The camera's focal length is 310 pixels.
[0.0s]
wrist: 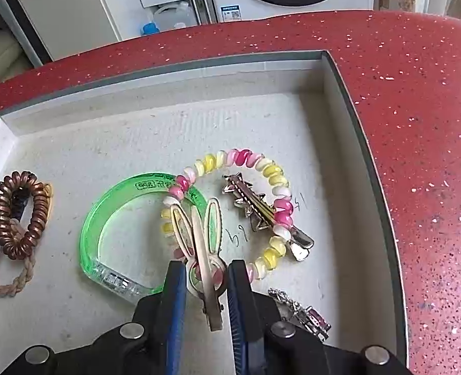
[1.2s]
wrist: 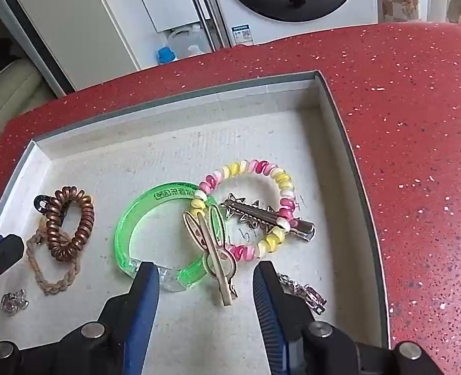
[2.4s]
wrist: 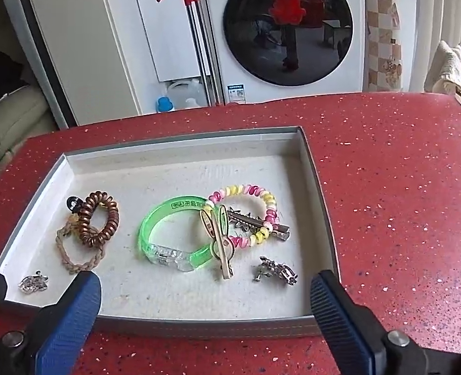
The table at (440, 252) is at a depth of 22.4 cm.
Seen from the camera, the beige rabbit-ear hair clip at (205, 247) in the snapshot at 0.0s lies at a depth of 13.4 cm.
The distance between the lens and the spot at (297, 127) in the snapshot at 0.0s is 19.9 cm.
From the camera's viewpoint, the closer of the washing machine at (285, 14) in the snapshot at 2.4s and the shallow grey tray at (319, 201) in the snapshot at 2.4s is the shallow grey tray.
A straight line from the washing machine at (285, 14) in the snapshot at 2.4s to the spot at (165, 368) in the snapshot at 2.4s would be 115.9 cm long.
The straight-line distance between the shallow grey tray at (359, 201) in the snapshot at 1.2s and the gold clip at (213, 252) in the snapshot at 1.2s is 8.5 cm.
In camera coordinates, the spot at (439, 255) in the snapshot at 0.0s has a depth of 14.0 cm.
